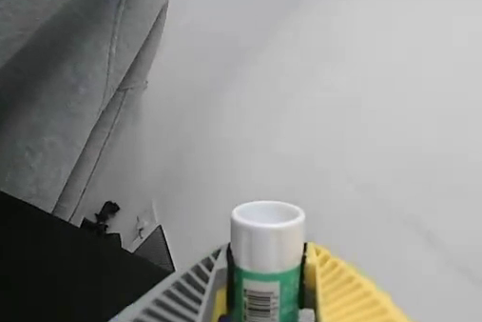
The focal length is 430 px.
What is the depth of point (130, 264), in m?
0.402
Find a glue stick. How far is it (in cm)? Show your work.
Position in the image: (264, 257)
Endpoints: (233, 283), (299, 284)
Apparent size = sqrt((299 - 233)^2 + (284 - 283)^2) = 66 px
Physical size ≈ 1.9 cm
Depth = focal length * physical size / apparent size = 430 * 1.9 / 66 = 12.4 cm
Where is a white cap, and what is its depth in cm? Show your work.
Position in the image: (271, 232)
Endpoints: (231, 237), (303, 237)
Apparent size = 303 - 231 = 72 px
Physical size ≈ 2.0 cm
Depth = focal length * physical size / apparent size = 430 * 2.0 / 72 = 11.9 cm
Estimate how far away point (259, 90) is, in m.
1.362
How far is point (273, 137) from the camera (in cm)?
121.4
